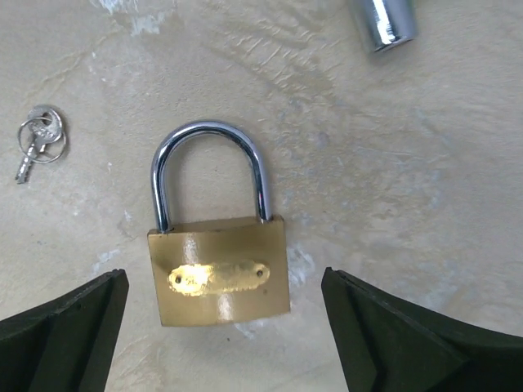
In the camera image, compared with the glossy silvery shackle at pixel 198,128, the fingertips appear lower.
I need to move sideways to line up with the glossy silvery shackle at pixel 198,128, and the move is 1.2 centimetres to the left.
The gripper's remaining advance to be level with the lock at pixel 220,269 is 2.2 centimetres.
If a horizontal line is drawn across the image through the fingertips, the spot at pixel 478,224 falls above it.
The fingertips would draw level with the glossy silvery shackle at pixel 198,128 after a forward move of 6.4 centimetres.
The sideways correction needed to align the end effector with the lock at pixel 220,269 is 0.2 centimetres to the left.
